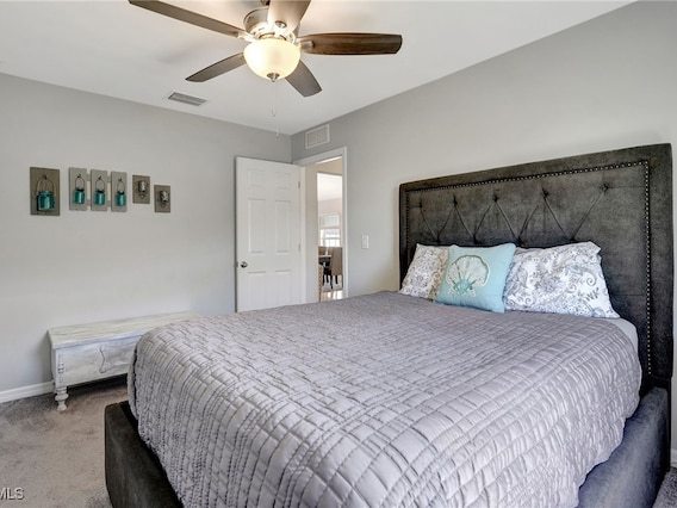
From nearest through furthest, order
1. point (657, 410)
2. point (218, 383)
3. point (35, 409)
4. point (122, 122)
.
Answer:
1. point (218, 383)
2. point (657, 410)
3. point (35, 409)
4. point (122, 122)

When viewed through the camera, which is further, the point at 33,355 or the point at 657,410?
the point at 33,355

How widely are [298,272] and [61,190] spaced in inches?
97.0

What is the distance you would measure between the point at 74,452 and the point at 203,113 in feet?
9.92

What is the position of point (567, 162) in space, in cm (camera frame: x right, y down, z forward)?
(135, -54, 219)

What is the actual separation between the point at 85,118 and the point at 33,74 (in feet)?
1.40

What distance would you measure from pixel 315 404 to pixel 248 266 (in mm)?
3234

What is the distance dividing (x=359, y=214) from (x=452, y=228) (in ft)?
3.51

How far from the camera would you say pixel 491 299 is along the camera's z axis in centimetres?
202

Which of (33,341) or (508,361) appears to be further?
(33,341)

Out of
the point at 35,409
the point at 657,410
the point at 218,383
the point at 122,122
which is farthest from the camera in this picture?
the point at 122,122

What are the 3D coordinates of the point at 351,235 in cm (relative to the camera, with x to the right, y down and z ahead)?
(12, -19, 365)

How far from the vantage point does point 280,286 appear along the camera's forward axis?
421 centimetres

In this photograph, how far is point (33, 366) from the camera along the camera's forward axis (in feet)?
9.07

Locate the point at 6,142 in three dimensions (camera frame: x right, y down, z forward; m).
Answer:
(-2.54, -0.85, 2.65)

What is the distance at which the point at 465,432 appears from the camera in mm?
771

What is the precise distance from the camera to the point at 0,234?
103 inches

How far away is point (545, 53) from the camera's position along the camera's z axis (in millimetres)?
2355

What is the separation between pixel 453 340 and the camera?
1.41 metres

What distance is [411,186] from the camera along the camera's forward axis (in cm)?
305

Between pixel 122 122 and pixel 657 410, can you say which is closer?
pixel 657 410

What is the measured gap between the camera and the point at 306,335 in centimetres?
148

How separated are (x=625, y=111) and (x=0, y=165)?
4192mm
